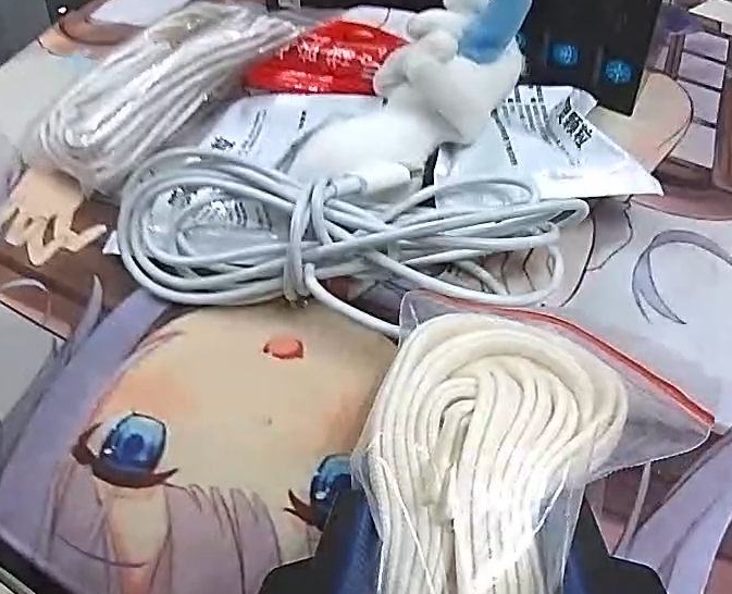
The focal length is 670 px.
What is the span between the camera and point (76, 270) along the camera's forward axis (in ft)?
0.67

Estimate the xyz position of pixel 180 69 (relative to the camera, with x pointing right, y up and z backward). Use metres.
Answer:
(-0.068, 0.082, -0.224)

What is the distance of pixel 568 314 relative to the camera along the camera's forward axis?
0.597ft

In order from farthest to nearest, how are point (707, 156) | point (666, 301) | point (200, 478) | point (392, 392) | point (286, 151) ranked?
point (707, 156), point (286, 151), point (666, 301), point (200, 478), point (392, 392)

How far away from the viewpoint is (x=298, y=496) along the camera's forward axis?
15.3 cm

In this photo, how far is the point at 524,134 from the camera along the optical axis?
21.5 centimetres

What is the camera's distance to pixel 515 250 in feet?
0.65

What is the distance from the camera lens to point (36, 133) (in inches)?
10.11

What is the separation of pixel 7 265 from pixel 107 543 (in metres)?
0.11

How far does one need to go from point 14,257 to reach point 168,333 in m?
0.08

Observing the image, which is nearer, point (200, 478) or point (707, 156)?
point (200, 478)

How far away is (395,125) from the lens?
0.20 metres

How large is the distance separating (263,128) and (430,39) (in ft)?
0.22

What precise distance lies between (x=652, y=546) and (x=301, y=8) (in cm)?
25.7

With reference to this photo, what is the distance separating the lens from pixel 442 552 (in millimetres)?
108

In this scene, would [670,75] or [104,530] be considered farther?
[670,75]

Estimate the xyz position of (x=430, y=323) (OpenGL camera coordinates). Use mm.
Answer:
(14, -6, -141)

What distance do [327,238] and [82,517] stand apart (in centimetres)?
9.5

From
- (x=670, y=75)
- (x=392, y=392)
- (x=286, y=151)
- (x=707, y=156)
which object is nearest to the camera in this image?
(x=392, y=392)

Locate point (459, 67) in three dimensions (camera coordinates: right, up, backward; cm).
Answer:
(2.8, 7.2, -20.1)

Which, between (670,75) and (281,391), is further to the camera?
(670,75)

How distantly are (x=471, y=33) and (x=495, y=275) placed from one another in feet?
0.26

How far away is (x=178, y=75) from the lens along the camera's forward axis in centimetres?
22.4
